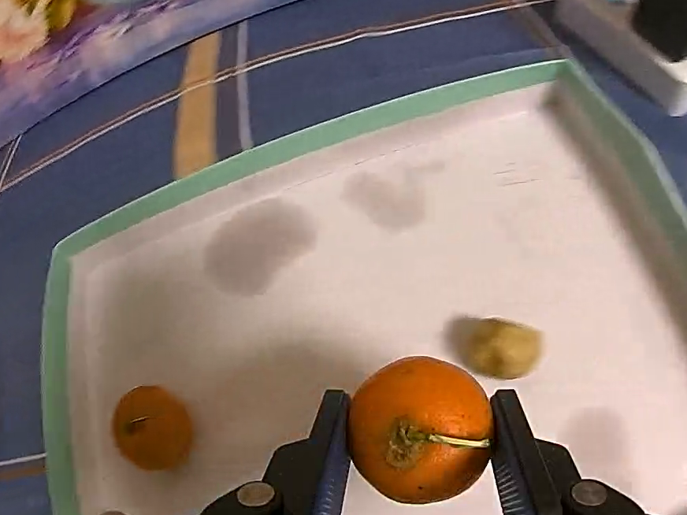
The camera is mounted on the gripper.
If someone pokes the right side of the orange at (422, 430) from the camera's perspective, does it slide farther or closer with respect to the power strip?
farther

To bring the power strip toward the orange at (422, 430), should the gripper drag it rightward in the image?
no

